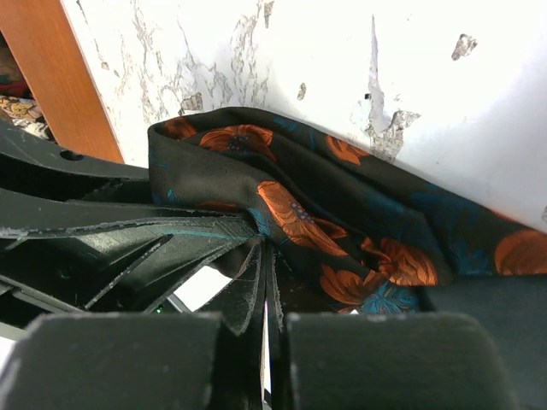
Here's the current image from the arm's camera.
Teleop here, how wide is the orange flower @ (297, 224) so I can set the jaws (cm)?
1.0 centimeters
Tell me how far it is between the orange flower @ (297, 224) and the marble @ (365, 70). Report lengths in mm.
53 millimeters
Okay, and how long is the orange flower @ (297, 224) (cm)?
3.2 centimeters
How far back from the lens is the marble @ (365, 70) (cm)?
10.1 centimeters
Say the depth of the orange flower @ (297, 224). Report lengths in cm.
11.6 centimeters
